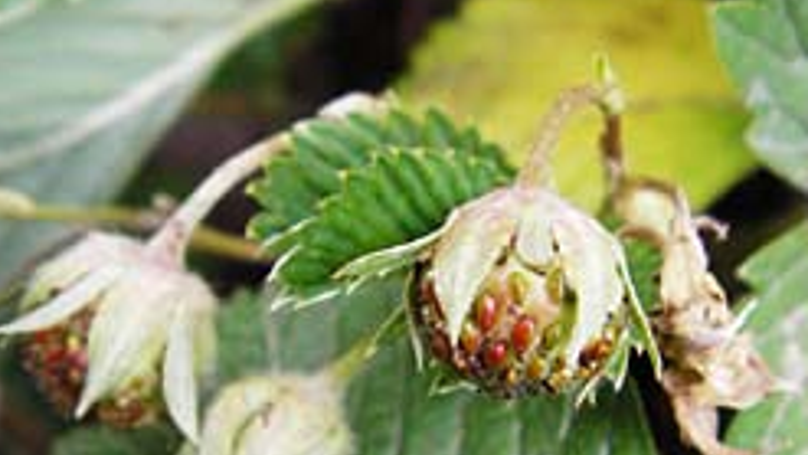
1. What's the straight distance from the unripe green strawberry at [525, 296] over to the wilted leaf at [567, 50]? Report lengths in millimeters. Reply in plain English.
Estimated: 52 mm.
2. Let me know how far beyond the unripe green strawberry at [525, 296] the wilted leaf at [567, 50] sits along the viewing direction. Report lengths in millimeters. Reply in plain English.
Estimated 49 mm.
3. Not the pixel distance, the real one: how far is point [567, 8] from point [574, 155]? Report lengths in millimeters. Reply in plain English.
Roughly 22 mm in a straight line.
